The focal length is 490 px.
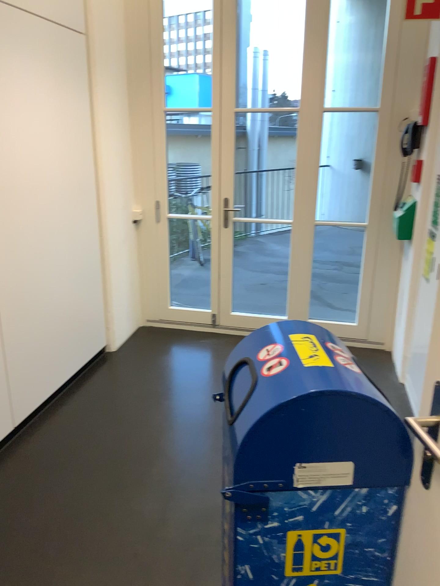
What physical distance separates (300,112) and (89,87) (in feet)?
4.68

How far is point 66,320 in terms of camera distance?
3.04 m

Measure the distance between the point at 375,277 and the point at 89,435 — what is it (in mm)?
2267

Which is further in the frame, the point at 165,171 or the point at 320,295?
the point at 320,295

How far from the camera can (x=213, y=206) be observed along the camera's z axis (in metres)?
3.72

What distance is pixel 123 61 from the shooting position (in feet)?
11.0

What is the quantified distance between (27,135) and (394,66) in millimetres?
2326

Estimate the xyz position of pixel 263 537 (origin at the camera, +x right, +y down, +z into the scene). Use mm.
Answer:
(97, 547, 1058)

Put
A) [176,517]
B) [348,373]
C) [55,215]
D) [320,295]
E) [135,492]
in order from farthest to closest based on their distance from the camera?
1. [320,295]
2. [55,215]
3. [135,492]
4. [176,517]
5. [348,373]

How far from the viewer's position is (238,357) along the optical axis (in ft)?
3.98

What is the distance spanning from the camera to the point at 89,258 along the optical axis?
3.29 m

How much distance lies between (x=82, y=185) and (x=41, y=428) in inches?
59.0

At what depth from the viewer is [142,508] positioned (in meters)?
2.11

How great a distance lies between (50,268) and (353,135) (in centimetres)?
221

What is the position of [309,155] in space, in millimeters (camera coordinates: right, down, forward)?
(631, -915, 3398)

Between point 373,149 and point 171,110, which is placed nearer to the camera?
point 373,149

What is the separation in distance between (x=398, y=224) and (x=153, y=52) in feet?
7.02

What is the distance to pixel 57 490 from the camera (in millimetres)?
2211

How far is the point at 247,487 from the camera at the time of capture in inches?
39.7

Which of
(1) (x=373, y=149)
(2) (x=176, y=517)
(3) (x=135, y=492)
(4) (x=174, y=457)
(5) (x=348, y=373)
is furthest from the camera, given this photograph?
(1) (x=373, y=149)

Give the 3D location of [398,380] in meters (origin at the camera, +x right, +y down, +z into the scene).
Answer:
(1.18, 0.62, 3.21)

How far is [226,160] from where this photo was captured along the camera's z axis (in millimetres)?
3598

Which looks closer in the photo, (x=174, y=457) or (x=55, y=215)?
(x=174, y=457)
